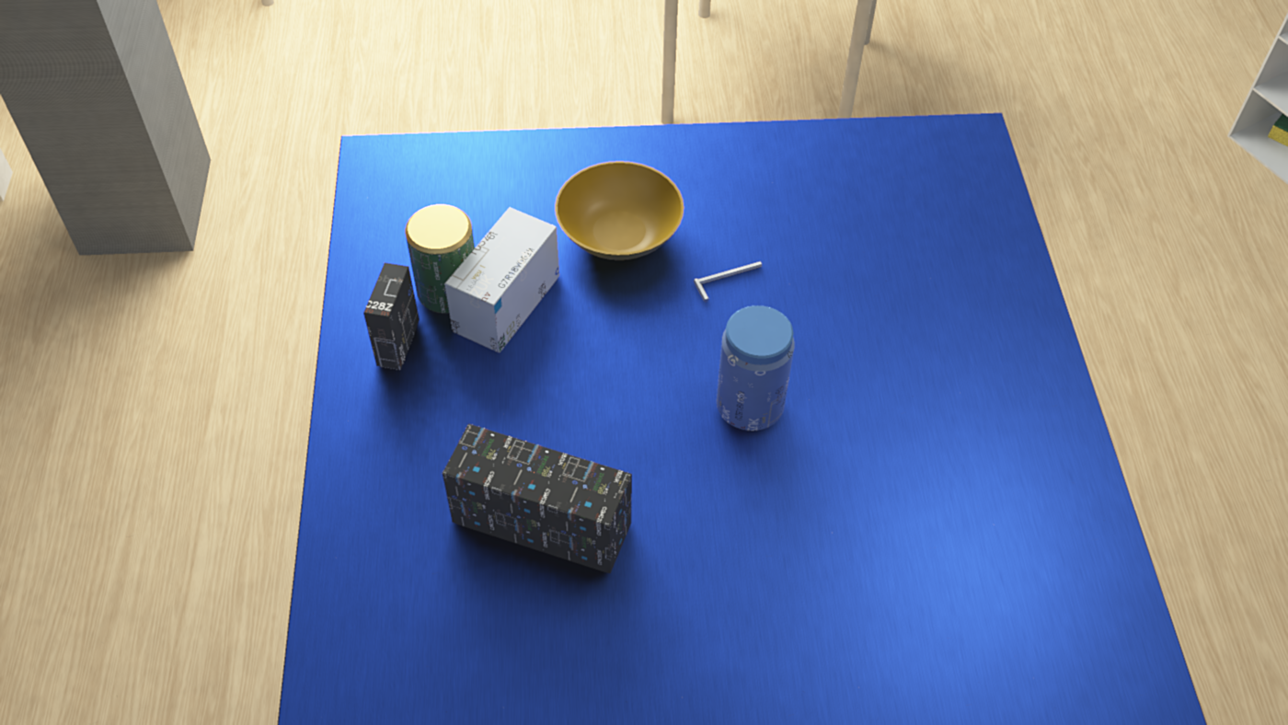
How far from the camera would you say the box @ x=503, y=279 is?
1.44 meters
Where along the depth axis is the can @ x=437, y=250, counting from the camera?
1.43 meters
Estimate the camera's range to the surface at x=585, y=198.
1.61 meters
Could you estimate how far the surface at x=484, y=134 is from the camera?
1.70 meters
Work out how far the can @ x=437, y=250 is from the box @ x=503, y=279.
0.08 meters
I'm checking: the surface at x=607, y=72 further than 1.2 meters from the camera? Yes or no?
Yes
